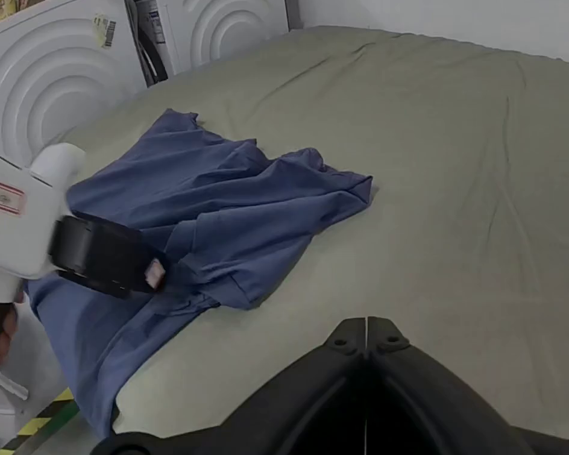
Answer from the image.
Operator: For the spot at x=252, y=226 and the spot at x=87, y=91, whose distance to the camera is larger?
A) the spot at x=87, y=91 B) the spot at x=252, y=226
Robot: A)
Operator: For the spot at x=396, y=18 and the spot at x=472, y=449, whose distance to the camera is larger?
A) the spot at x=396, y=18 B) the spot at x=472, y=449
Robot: A)
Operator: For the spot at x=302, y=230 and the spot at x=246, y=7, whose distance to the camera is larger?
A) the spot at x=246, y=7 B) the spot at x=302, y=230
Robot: A)
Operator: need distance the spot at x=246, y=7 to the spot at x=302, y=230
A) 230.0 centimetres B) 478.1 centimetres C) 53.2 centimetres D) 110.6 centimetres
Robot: D)
